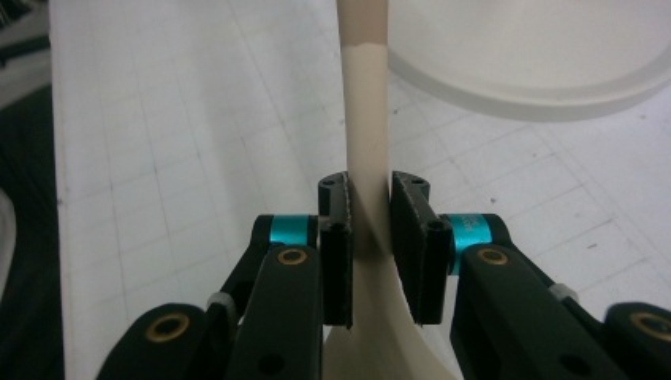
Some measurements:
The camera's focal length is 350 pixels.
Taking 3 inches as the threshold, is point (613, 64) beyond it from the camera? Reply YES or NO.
YES
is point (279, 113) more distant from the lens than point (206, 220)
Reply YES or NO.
YES
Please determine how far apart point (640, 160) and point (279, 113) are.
7.3 inches
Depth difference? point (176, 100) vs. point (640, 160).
1.4 inches
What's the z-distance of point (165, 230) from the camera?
6.5 inches
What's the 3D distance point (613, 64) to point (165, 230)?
9.7 inches
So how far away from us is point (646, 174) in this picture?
6.4 inches
